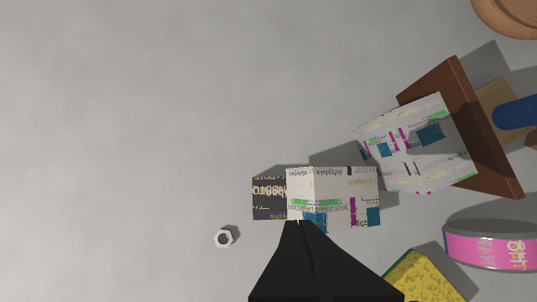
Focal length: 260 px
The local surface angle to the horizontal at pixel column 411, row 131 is 0°.
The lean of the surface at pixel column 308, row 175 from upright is 26°.
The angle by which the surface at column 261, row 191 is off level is 0°.
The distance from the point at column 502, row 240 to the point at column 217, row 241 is 27.3 cm.
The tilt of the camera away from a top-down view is 6°.
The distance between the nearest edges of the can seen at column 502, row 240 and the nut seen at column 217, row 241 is 22.9 cm.
